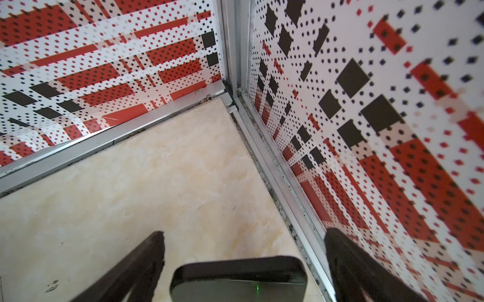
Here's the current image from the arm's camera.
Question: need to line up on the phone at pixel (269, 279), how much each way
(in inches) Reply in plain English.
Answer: The planar move that aligns the end effector with the phone is 0.5 in to the right and 0.2 in down.

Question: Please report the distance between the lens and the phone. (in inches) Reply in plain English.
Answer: Along the camera's viewing axis, the phone is 3.3 in out.

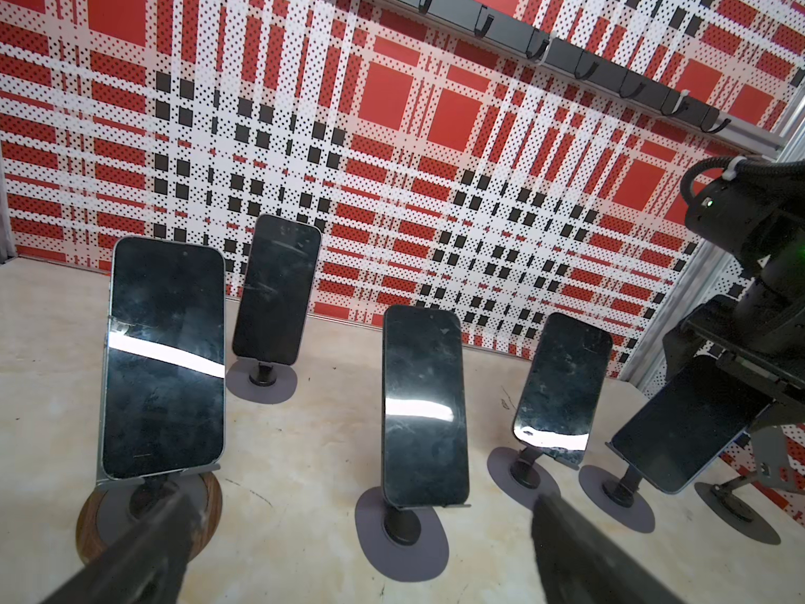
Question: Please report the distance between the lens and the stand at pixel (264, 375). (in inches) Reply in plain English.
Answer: Along the camera's viewing axis, the stand at pixel (264, 375) is 17.1 in out.

